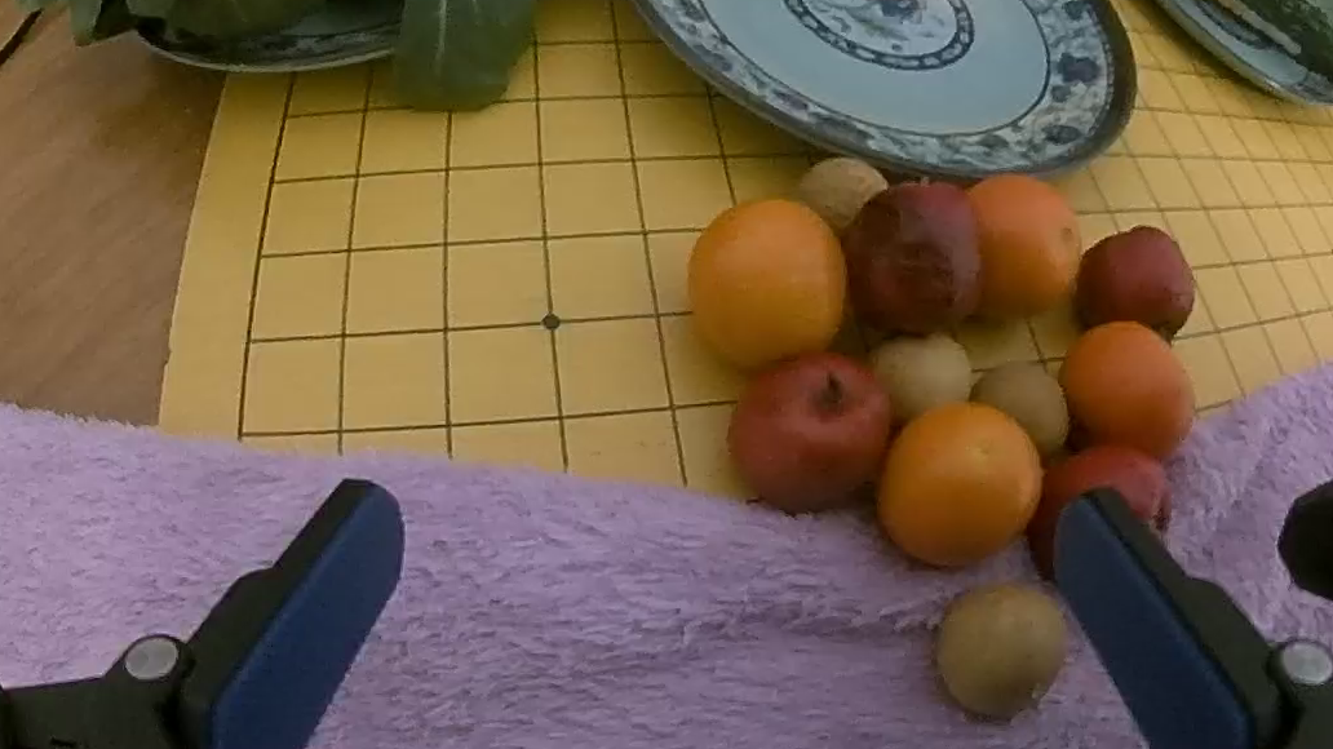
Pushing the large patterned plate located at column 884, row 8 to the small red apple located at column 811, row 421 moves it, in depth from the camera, closer
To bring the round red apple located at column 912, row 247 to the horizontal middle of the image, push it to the left.
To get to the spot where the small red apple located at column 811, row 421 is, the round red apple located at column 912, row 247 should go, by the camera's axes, 0.8 inches to the left, 1.2 inches down and 0.6 inches back.
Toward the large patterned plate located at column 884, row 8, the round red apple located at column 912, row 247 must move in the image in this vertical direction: up.
